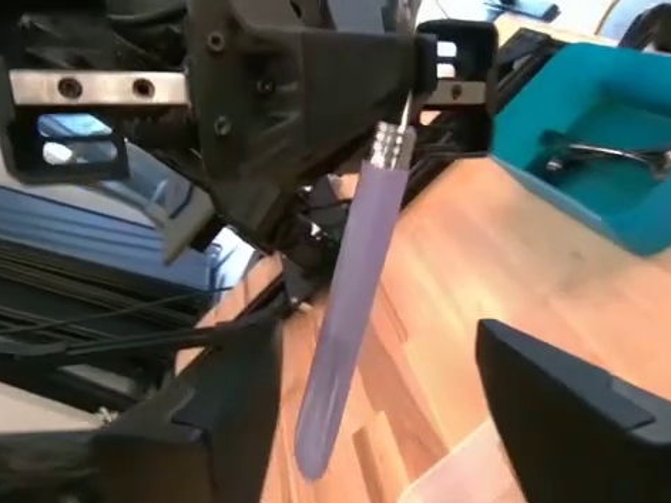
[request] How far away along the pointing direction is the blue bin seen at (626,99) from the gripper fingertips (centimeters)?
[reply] 34.0
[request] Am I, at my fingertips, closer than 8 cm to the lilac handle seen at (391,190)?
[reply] yep
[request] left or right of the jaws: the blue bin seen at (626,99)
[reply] right
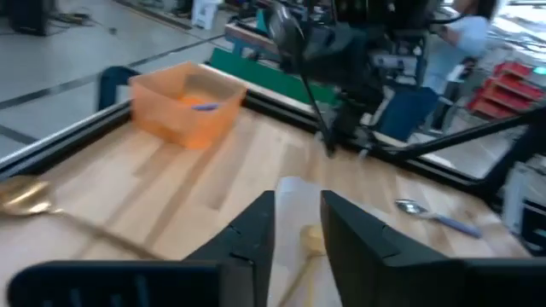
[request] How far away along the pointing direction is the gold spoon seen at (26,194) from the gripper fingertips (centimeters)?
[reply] 11.9
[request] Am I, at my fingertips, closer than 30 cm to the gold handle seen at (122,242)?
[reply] yep
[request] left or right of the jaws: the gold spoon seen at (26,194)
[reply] left
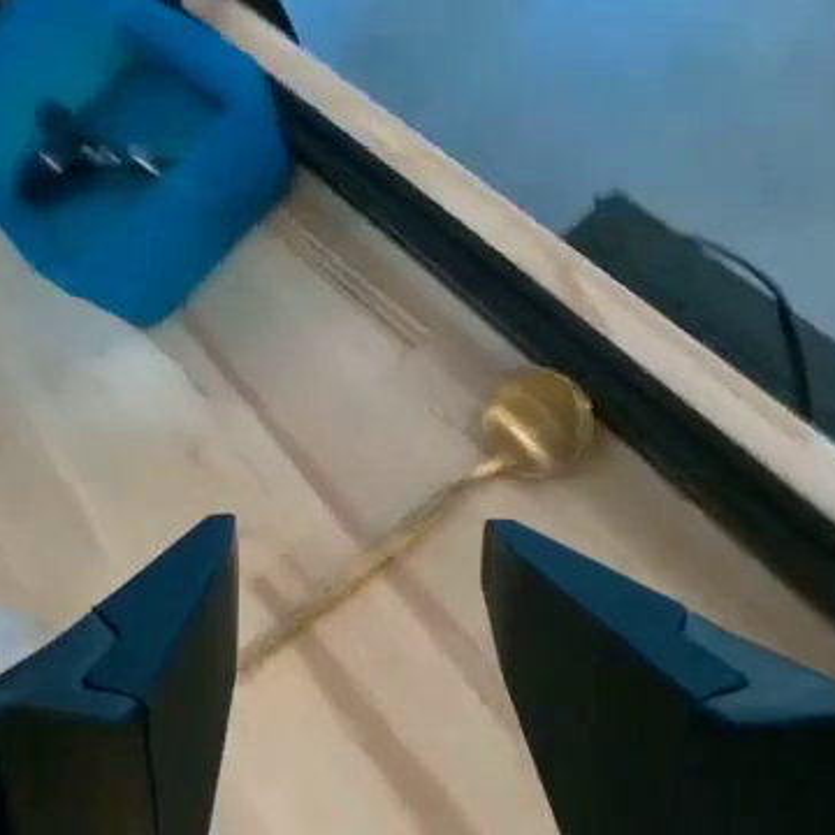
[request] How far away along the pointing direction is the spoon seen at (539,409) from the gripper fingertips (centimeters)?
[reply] 15.6
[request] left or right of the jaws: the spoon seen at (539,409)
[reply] right
